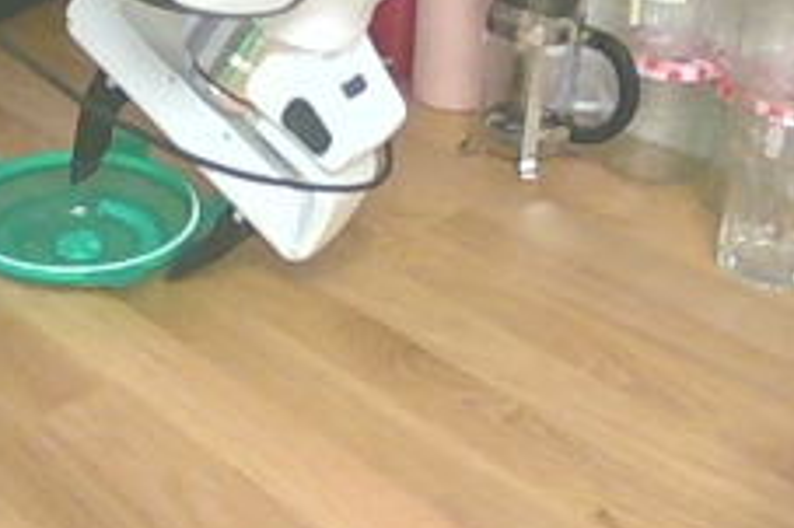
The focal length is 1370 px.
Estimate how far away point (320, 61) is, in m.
0.69
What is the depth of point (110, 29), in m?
0.77
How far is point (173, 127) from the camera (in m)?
0.77
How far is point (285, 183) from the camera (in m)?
0.74
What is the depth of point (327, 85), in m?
0.70
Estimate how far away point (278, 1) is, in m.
0.63
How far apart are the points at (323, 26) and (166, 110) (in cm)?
13.1
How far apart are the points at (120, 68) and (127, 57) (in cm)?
0.9
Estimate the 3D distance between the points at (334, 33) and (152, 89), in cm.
13.3
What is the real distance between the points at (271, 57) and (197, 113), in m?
0.09
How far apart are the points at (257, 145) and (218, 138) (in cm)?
2.4
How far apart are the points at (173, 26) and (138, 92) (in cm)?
5.3
